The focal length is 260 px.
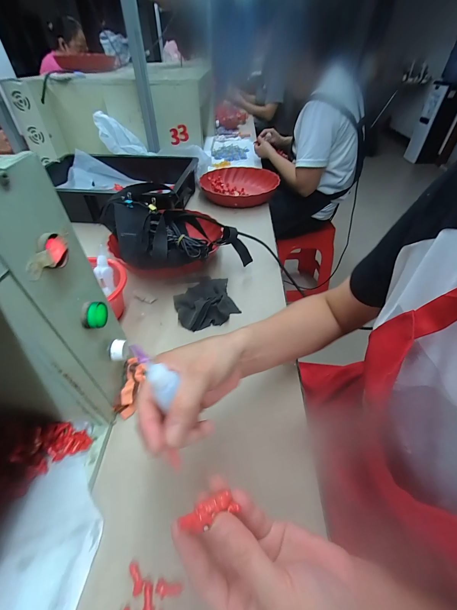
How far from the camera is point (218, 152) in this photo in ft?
3.782

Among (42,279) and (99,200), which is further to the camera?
(99,200)

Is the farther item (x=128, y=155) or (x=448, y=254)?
(x=128, y=155)

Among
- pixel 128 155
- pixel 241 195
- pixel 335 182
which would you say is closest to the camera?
pixel 241 195

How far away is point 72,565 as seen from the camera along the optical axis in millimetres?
237

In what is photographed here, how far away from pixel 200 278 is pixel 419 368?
1.314ft

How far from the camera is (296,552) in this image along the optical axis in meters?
0.187

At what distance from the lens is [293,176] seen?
0.959 m

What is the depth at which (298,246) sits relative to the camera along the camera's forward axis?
1.166 metres

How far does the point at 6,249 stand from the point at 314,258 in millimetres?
1569

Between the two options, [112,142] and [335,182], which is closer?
[112,142]

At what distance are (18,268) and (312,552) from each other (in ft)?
0.958

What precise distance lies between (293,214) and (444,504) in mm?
964

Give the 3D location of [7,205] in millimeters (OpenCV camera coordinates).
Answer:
(-153, -69, 182)

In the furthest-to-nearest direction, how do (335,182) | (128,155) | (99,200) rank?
(335,182) > (128,155) > (99,200)

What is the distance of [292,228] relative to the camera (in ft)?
3.506

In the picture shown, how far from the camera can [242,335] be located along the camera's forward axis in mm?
269

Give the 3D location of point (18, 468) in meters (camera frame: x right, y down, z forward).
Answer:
(-0.222, 0.173, 0.278)

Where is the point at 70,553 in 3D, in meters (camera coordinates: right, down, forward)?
(-0.145, 0.228, 0.242)

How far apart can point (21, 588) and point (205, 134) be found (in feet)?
4.958

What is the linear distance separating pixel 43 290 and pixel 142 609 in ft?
0.915

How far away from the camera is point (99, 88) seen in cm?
81.4

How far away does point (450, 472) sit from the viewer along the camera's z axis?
0.192 metres
